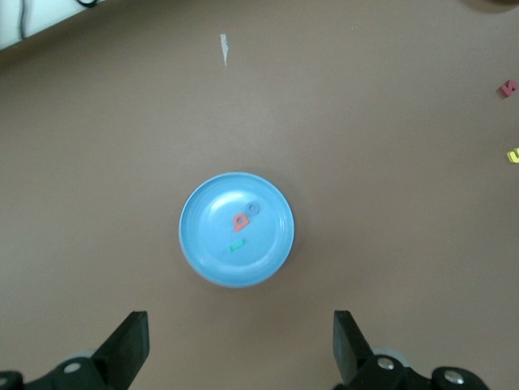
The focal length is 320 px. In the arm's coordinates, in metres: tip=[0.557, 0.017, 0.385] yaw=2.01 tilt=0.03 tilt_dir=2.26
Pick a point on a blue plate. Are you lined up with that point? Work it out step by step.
Blue plate: pixel (237, 219)
Where the gripper would land: (250, 216)
Gap right in the image ≈ -0.024 m
Gap up in the image ≈ -0.006 m
Image right, in the arm's axes = (cos(yaw), sin(yaw)) = (cos(2.01), sin(2.01)) = (-0.425, 0.905)
Image up, in the arm's axes = (-sin(yaw), cos(yaw)) = (-0.905, -0.425)
Move = gap right × image right + gap up × image up = -0.024 × (-0.425, 0.905) + (-0.006) × (-0.905, -0.425) = (0.016, -0.019) m
Target = tip + move = (0.557, 0.017) + (0.016, -0.019) = (0.573, -0.002) m
Distance to move = √(0.016² + (-0.019)²) = 0.025 m
Lined up (within 0.02 m)? 0.025 ≥ 0.02, so no
